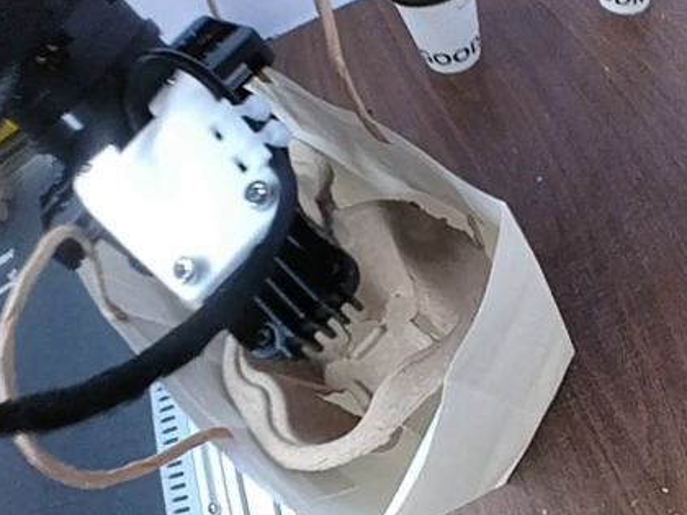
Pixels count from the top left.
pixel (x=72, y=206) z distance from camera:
177 millimetres
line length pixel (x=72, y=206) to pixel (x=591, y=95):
478 millimetres
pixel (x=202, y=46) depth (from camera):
186 millimetres
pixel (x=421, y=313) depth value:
240 millimetres
